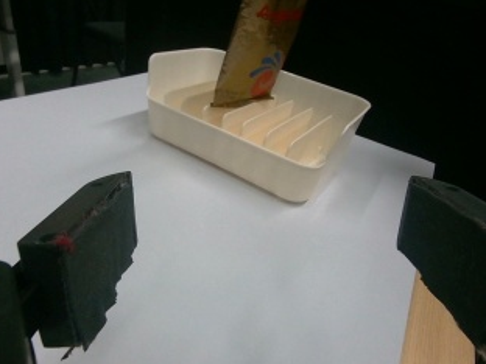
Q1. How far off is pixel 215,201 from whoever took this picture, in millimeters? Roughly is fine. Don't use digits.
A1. three hundred twenty-six millimetres

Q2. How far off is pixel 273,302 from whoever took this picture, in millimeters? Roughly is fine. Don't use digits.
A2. two hundred forty millimetres

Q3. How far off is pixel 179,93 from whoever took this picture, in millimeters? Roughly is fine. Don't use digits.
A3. three hundred eighty-four millimetres

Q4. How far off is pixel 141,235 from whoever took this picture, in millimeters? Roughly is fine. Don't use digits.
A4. two hundred sixty-eight millimetres

